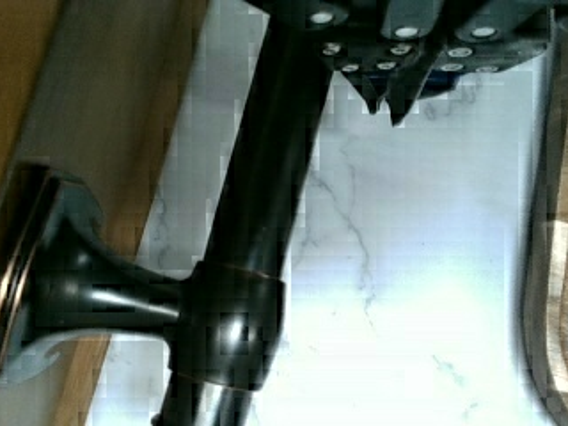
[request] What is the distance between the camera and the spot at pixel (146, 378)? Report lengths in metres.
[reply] It's 0.209 metres away.
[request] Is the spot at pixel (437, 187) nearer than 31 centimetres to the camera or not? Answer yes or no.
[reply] yes
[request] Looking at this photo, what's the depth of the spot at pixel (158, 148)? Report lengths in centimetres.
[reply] Looks like 21.1 centimetres.
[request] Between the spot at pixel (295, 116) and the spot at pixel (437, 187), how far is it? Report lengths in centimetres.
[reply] Roughly 12.3 centimetres.
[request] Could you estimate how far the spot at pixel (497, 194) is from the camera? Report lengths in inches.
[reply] About 9.1 inches from the camera.
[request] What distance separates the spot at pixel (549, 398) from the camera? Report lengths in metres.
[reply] 0.214 metres from the camera.
